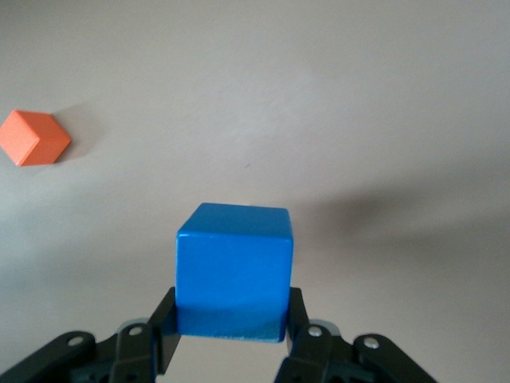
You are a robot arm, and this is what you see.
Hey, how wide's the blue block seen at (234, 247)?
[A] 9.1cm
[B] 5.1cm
[B]
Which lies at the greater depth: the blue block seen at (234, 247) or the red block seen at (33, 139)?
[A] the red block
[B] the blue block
[A]
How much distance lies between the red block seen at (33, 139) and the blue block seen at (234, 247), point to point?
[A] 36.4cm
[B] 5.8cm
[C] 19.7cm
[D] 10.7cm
[A]
